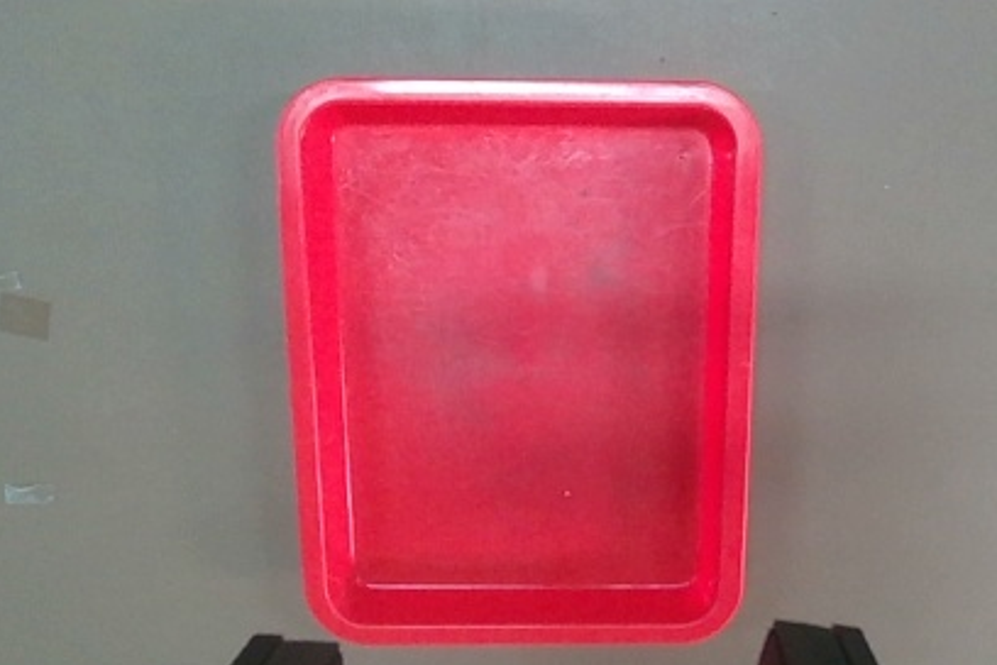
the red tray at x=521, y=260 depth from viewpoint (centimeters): 56
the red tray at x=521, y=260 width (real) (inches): 10
